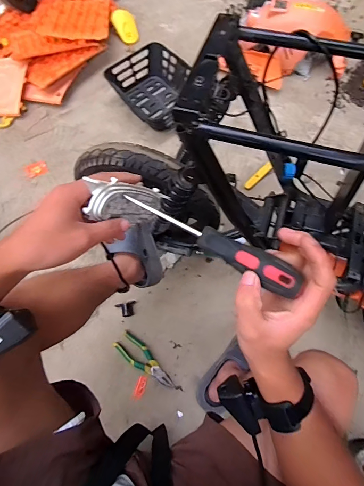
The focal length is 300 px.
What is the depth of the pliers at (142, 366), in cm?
83.8
